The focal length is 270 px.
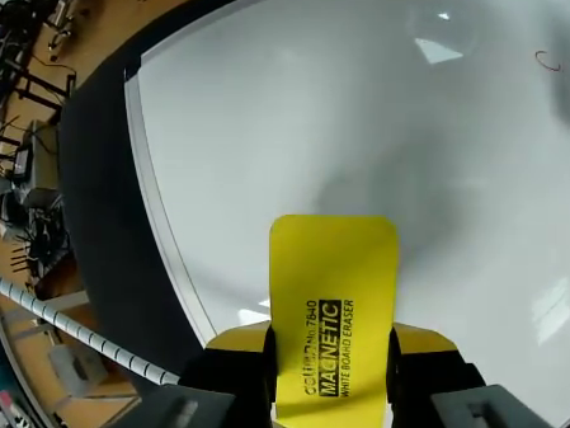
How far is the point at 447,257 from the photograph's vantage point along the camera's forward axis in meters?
0.15

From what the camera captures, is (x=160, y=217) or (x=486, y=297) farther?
(x=160, y=217)

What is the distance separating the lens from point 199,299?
0.588 ft

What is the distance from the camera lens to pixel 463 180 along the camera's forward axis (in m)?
0.15

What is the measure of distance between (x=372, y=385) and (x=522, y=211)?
163 mm

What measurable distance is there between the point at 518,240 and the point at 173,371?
0.29m

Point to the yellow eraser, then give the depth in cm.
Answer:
(335, 268), 8.9 cm

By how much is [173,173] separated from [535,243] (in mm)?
277

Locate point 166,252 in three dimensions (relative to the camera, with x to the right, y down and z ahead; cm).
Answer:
(-8.9, 2.8, 18.5)

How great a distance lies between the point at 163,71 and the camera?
194 mm

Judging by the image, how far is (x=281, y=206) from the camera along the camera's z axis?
6.67 inches

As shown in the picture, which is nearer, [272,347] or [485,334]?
[272,347]

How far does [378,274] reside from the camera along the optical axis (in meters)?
0.09

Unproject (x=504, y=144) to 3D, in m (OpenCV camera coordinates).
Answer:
(0.156, -0.052, 0.140)

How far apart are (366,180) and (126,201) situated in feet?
0.62

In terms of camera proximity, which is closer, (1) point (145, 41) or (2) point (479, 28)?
(2) point (479, 28)

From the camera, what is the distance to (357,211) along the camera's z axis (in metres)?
0.16

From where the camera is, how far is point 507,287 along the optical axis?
137mm
